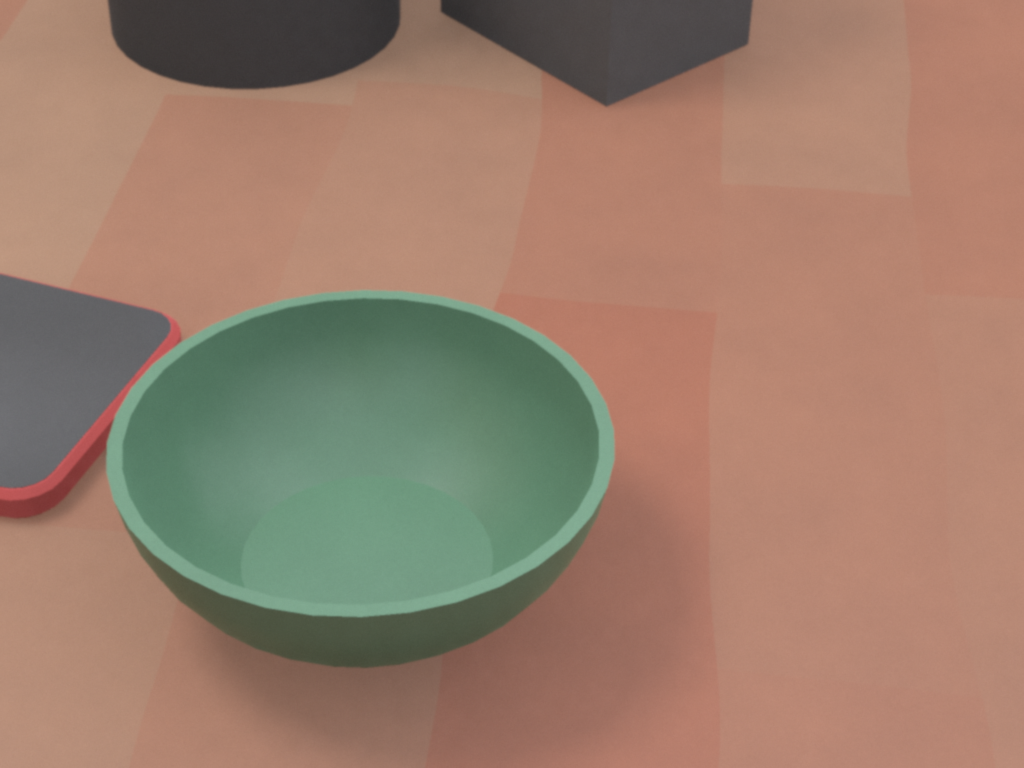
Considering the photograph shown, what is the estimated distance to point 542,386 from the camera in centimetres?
40.2

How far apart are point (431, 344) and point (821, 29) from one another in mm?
230

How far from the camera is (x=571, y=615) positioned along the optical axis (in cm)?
38.9

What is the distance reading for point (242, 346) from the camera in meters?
0.406

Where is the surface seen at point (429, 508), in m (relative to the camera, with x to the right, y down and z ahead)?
(-0.017, 0.026, 0.408)

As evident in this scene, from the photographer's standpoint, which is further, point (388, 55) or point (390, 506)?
point (388, 55)

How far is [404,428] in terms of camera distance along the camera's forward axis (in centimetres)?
41.7

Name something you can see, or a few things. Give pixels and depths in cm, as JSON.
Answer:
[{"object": "bowl", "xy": [361, 473], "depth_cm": 41.6}]

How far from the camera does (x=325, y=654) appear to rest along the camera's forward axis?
34.8 centimetres

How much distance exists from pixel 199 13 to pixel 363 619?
25.7cm

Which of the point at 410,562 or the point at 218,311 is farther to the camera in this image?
the point at 218,311

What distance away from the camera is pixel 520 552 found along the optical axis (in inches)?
15.40

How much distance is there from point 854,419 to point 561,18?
16.8cm

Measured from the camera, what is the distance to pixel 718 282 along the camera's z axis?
1.582ft

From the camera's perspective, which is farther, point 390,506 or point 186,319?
point 186,319

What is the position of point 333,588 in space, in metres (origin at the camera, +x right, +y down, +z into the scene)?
(-0.036, 0.041, 0.388)

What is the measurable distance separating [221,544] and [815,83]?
10.04 inches

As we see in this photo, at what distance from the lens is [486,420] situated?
412 mm
